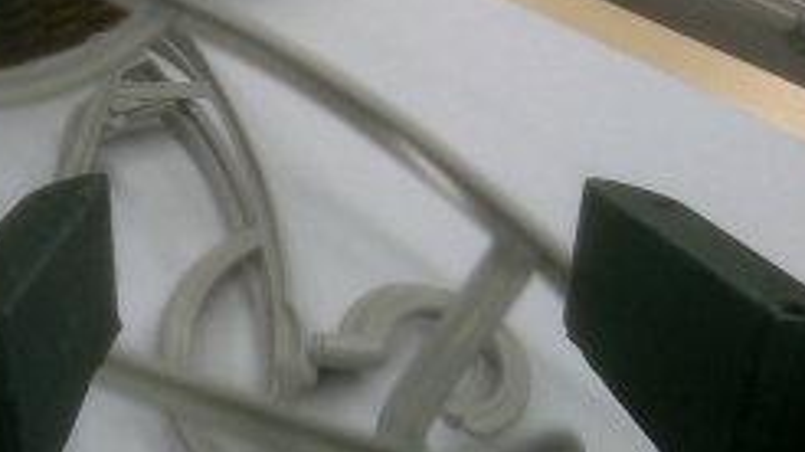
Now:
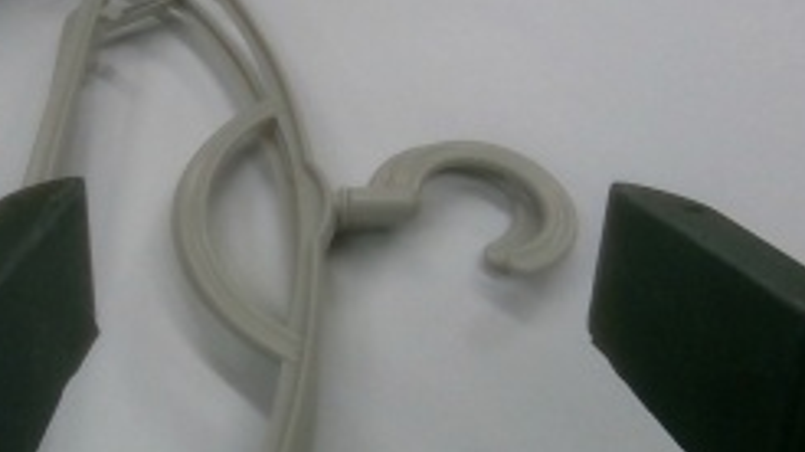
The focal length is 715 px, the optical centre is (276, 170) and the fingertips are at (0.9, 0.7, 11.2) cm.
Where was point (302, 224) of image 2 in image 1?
[277, 361]
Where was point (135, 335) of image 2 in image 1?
out of view
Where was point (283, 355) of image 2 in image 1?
out of view
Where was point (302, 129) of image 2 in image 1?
[285, 264]
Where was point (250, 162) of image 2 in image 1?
[234, 282]
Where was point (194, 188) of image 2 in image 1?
[182, 310]
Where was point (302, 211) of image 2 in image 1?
[278, 348]
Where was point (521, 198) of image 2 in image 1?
[483, 350]
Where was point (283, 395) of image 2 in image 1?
out of view
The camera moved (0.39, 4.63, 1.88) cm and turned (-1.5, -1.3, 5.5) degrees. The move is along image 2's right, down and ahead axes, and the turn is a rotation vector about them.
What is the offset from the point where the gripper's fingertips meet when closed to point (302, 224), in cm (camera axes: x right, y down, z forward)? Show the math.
Match in image 1: (277, 361)
Lens distortion: small
Without the rotation = (277, 361) rotated by (1.5, 1.3, -5.5) degrees = (310, 339)
Shift in y = 339 - 224 = 115 px
Pixels from centre = 339 - 170 = 169 px
Depth = (focal length · move down - pixels from centre · move ahead) / shift = (715 · 4.63 - 169 · 1.88) / 115 = (3310.45 - 317.72) / 115 = 2992.73 / 115 = 26.0 cm
Right of the camera = (x - centre x) · depth / focal length = (302 - 276) · 26.0 / 715 = 0.9 cm
Down from the camera = (y - centre y) · depth / focal length = (224 - 170) · 26.0 / 715 = 2.0 cm
From the fingertips = (right, down, depth) - fingertips = (0.9, 2.0, 26.0) - (0.9, 0.7, 11.2) = (0.0, 1.3, 14.8) cm
Between the fingers? no
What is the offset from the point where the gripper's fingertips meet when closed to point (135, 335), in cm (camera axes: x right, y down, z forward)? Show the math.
Match in image 1: out of view, so can't triangulate
Estimated depth ≈ 23.3 cm
Right of the camera = (x - centre x) · depth / focal length = (135 - 276) · 23.3 / 715 = -4.6 cm
Down from the camera = (y - centre y) · depth / focal length = (335 - 170) · 23.3 / 715 = 5.4 cm
From the fingertips = (right, down, depth) - fingertips = (-4.6, 5.4, 23.3) - (0.9, 0.7, 11.2) = (-5.5, 4.7, 12.1) cm
Between the fingers? no
